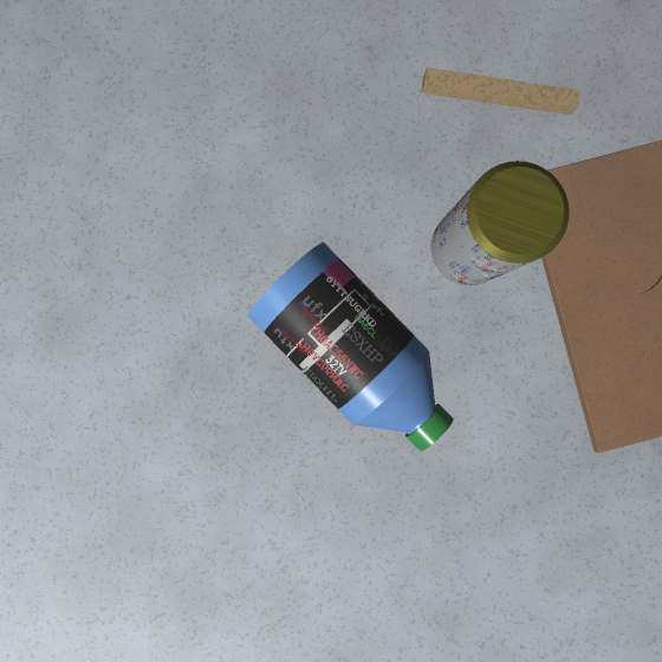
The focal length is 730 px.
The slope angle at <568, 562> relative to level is 0 deg.
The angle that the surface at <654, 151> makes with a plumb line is 90 deg.
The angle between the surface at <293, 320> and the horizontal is 27 deg.
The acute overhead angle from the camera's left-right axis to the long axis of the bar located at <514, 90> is 8 deg.
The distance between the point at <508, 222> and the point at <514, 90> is 166 millimetres.
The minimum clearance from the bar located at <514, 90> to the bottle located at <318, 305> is 130 millimetres.
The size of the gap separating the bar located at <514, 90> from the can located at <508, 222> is 76 millimetres.
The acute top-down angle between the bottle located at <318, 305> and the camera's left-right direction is 46 deg.
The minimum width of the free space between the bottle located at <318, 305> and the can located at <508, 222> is 46 millimetres.
